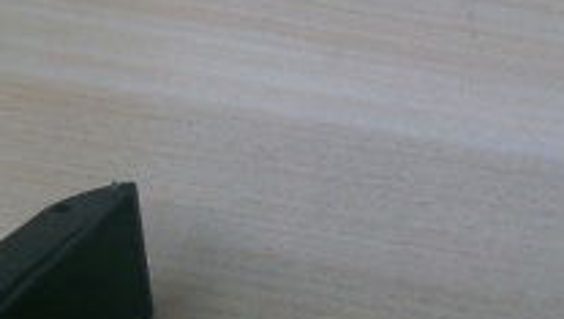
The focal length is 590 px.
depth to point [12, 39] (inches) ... 5.3
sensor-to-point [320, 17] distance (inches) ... 5.0
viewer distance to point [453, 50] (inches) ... 4.6
